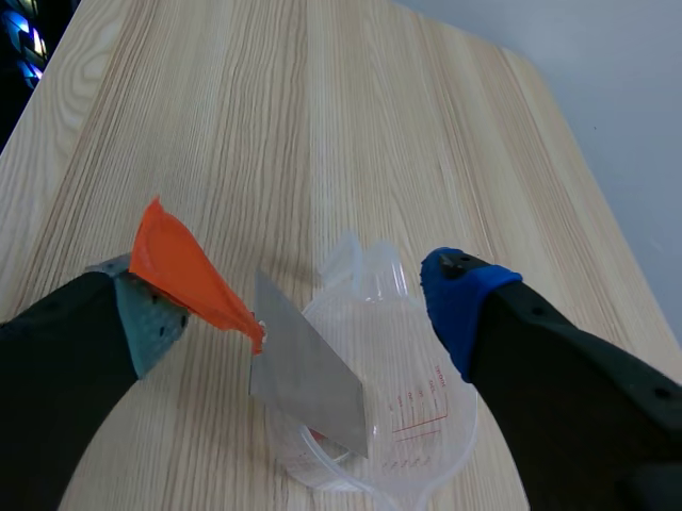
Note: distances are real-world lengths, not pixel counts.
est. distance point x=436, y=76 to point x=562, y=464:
519 mm
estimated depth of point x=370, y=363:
276 mm
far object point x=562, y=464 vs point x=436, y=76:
point x=436, y=76
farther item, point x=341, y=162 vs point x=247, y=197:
point x=341, y=162
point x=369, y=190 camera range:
366 mm
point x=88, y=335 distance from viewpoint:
87 mm
